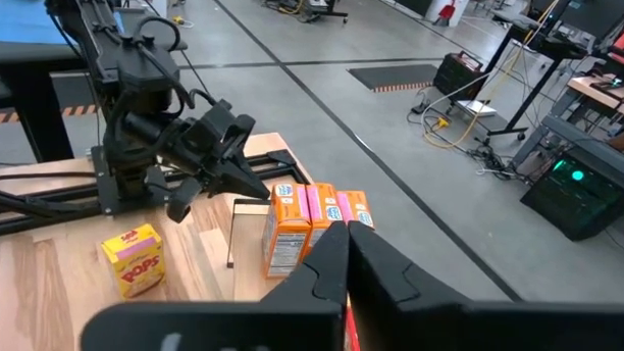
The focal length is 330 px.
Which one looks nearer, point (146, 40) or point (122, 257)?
point (146, 40)

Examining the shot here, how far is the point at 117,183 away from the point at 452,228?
2.008 m

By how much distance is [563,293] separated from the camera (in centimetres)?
191.4

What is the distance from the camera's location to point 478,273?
1897mm

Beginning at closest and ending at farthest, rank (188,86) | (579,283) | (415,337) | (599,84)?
(415,337) < (579,283) < (599,84) < (188,86)

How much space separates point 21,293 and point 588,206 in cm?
285.4

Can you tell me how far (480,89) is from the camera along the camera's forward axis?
10.860ft

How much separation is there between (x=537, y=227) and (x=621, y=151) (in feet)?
2.371

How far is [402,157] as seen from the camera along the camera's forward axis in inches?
104.13

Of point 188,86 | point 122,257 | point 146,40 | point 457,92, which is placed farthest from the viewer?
point 457,92

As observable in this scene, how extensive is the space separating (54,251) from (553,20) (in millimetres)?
3390

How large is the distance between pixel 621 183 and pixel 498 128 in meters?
1.303

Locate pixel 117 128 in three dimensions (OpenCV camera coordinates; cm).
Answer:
(-25.4, -6.2, 43.2)

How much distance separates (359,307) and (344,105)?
10.189 ft

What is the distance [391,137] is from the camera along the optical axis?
2.838 m

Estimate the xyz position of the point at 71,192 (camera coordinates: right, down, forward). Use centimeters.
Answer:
(-47.4, 3.3, 64.8)

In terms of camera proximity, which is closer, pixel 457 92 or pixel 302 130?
pixel 302 130

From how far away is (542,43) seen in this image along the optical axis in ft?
8.379

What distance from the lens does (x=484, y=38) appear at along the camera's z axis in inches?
225.26

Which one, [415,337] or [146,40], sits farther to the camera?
[146,40]

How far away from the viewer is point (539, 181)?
7.916 feet

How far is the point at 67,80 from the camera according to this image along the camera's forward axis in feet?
7.794

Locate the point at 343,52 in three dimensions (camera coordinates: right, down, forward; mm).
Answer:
(392, -1539, 4146)
